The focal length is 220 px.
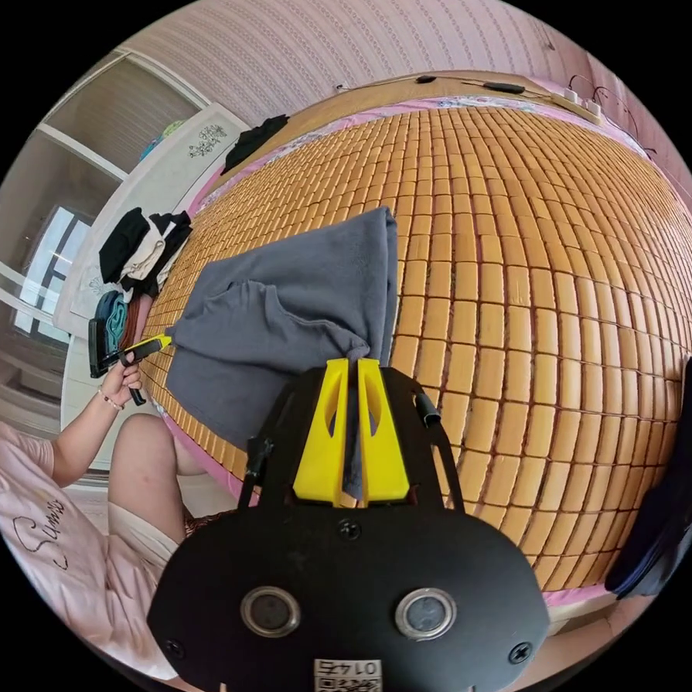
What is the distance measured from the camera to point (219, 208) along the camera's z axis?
63.4 cm

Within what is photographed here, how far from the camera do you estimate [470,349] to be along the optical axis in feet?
0.51

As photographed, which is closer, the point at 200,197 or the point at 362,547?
the point at 362,547

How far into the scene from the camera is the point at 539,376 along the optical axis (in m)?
0.12

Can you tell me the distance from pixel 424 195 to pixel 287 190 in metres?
0.33

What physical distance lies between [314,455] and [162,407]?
0.54 m

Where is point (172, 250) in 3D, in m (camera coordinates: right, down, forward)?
(-0.673, -0.382, 0.642)

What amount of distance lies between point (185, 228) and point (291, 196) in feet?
1.97

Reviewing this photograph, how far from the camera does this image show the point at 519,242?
0.16 meters

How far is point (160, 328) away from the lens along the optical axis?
52.6 centimetres

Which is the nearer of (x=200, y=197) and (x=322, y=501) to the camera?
(x=322, y=501)

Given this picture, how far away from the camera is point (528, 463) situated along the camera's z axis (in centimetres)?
10.9

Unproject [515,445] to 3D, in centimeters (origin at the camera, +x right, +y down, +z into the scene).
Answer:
(12.4, 7.1, 11.8)

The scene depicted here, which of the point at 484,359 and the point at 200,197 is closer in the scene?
the point at 484,359

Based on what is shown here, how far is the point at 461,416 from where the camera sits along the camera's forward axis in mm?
143

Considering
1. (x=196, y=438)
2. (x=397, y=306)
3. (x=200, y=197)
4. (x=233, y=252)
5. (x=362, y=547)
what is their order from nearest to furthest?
1. (x=362, y=547)
2. (x=397, y=306)
3. (x=196, y=438)
4. (x=233, y=252)
5. (x=200, y=197)

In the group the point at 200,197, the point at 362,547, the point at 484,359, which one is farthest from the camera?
the point at 200,197

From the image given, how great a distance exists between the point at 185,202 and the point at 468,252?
1.62 meters

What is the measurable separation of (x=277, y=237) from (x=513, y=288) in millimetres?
358

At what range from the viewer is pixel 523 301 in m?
0.14

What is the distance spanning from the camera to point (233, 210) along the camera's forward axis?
533 millimetres

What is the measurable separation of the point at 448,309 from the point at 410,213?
0.14m

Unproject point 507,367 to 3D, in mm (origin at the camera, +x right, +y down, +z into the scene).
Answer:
(124, 15, 138)
